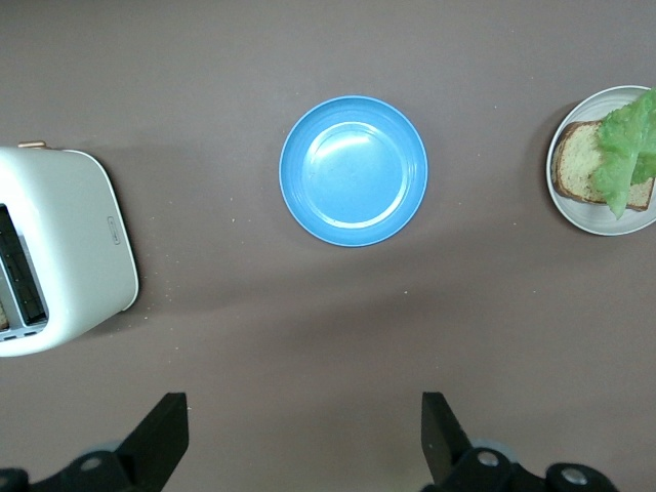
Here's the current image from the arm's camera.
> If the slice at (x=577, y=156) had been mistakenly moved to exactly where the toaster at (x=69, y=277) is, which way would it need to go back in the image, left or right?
Right
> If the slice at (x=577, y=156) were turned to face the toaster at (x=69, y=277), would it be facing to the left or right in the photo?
Left
